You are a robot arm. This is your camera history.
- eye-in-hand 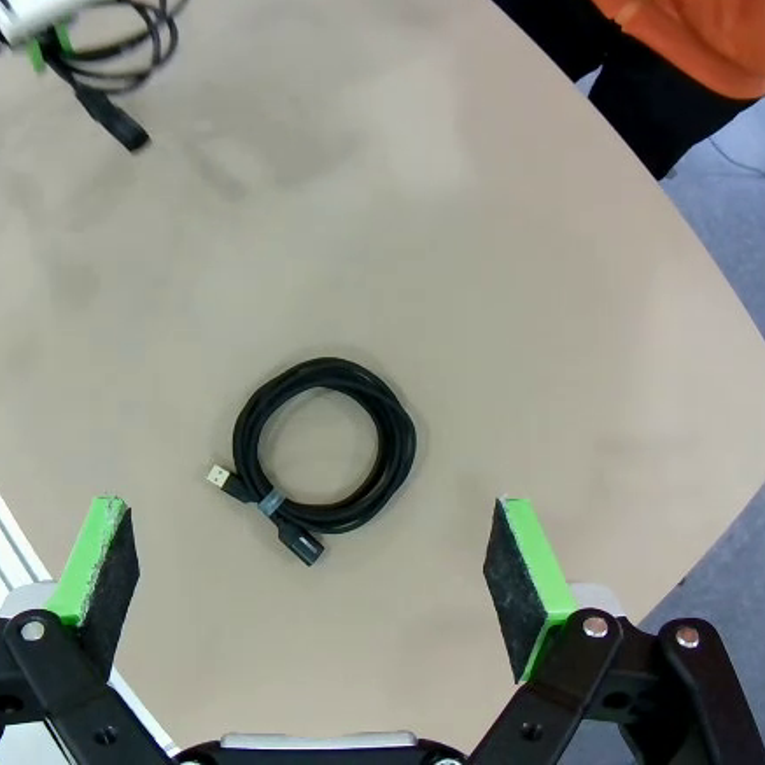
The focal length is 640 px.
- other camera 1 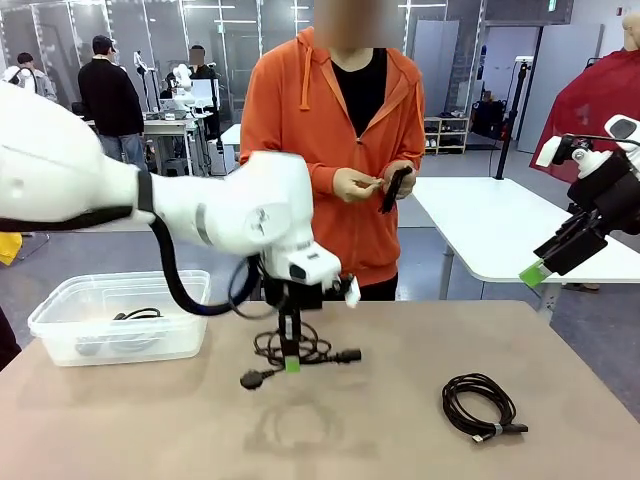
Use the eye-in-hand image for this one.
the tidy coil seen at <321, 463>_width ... 117mm
